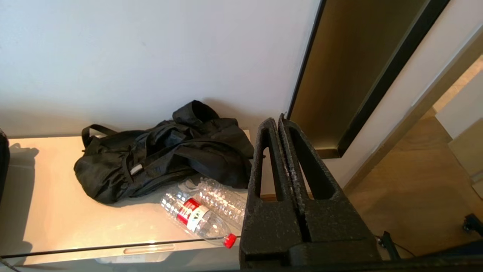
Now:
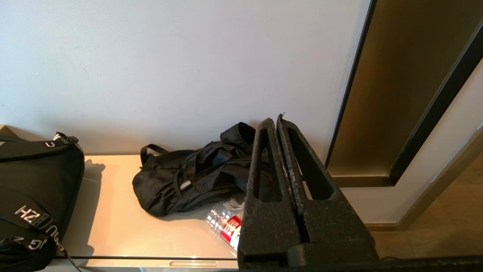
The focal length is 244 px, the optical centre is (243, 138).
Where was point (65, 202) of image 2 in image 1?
out of view
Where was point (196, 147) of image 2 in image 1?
[145, 126]
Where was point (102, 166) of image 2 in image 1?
[35, 150]
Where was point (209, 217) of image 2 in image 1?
[164, 200]
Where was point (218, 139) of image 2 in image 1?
[170, 118]
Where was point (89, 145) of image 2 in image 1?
[16, 127]
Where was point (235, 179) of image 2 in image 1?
[190, 161]
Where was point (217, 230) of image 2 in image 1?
[173, 213]
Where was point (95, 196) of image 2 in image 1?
[28, 185]
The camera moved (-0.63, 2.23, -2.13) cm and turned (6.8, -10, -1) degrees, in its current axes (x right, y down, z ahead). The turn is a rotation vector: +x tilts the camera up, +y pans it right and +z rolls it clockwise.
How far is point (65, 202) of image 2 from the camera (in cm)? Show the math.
Same point in image 1: out of view, so can't triangulate
Depth ≈ 61.0 cm
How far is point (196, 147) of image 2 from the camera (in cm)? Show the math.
Same point in image 1: (145, 126)
Lens distortion: small
Without the rotation = (145, 126) rotated by (-6.8, 10, 1) degrees = (192, 154)
Parallax in y = 154 - 147 = 7 px, too small to triangulate
Depth ≈ 83.4 cm
